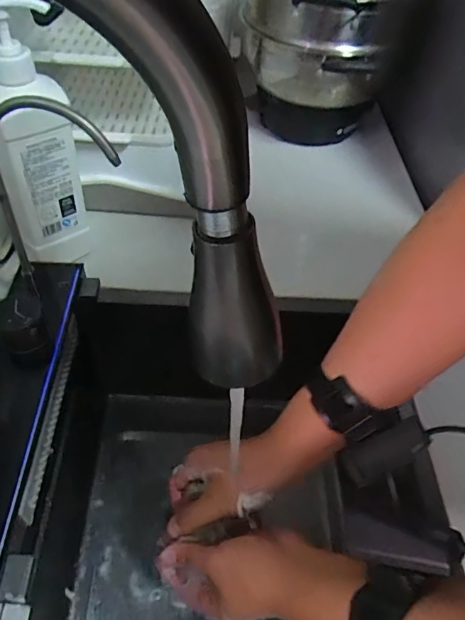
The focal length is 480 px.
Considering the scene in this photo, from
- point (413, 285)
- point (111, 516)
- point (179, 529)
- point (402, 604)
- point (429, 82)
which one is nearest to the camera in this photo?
point (402, 604)

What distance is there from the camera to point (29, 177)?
0.499m

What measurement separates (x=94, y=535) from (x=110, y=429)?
5.79 inches

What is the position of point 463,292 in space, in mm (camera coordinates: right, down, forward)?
(166, -12, 359)

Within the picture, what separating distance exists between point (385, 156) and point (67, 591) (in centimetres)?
77.7

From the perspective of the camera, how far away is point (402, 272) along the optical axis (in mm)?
370

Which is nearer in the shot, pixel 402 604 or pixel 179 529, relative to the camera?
pixel 402 604

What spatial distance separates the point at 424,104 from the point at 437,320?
54.4 cm

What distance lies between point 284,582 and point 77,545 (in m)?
0.315

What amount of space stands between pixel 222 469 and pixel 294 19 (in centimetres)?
59.2

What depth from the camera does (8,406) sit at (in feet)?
1.440

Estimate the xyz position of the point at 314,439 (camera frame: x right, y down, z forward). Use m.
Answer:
(0.070, 0.112, 0.415)

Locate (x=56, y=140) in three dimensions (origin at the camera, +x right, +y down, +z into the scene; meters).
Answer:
(-0.185, -0.176, 0.491)

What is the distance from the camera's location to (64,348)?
485 mm

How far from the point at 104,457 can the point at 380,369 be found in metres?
0.423

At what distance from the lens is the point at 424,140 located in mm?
783

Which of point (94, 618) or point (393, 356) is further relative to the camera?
point (94, 618)

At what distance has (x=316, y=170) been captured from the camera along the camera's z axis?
2.708ft

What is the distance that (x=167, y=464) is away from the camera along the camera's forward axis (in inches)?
26.02

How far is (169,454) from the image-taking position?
668 mm

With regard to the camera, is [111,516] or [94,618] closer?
[94,618]

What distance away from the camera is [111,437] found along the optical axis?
2.175ft

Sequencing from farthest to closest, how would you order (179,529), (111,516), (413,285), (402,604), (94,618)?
(111,516), (94,618), (179,529), (413,285), (402,604)
